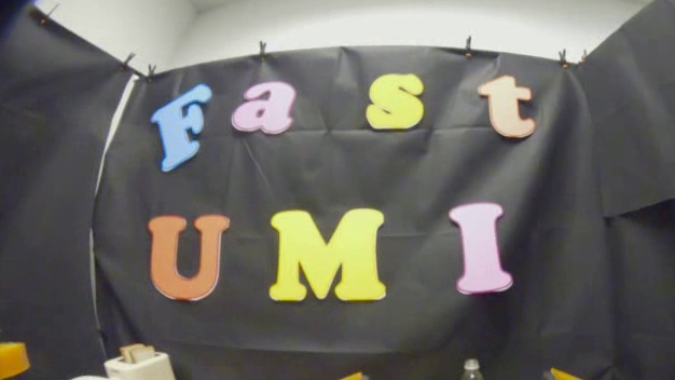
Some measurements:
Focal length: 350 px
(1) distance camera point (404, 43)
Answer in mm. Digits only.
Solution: 1324
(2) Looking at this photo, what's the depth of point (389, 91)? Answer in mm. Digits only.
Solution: 1211
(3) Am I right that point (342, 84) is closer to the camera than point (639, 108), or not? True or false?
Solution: False
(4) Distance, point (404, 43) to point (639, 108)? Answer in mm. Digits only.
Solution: 944
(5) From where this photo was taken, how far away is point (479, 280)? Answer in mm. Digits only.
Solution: 894
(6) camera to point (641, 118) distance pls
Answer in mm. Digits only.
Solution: 734
